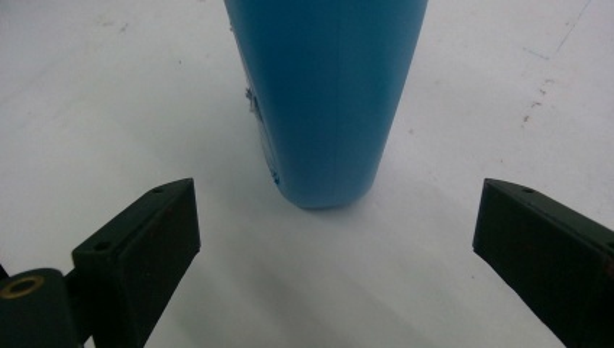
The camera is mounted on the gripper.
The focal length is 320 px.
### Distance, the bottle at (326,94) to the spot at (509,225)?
roughly 59 millimetres

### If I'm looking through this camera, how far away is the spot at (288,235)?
135 millimetres from the camera.

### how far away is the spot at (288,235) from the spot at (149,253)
72 millimetres

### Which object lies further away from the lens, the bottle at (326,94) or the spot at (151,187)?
The spot at (151,187) sits farther back.

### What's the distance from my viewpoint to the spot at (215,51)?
Depth: 184 millimetres.

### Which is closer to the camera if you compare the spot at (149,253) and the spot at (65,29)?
It's the spot at (149,253).

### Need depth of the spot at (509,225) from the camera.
Approximately 82 millimetres.

